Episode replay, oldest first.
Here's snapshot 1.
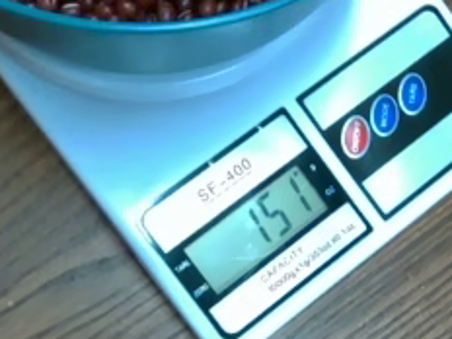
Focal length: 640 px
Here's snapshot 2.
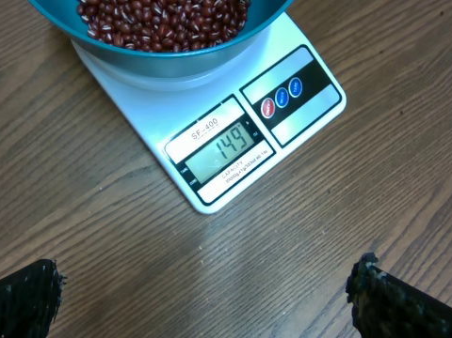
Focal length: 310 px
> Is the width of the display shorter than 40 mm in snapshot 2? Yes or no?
Yes.
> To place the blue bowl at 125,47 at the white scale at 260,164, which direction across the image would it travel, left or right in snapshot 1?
right
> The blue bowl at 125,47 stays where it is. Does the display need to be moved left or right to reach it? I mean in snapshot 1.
left
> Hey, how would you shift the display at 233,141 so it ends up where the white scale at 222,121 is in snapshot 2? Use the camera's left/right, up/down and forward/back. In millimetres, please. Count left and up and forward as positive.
(+9, +15, -1)
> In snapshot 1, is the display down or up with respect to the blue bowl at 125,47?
down
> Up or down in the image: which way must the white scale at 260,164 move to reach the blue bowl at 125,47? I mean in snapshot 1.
up
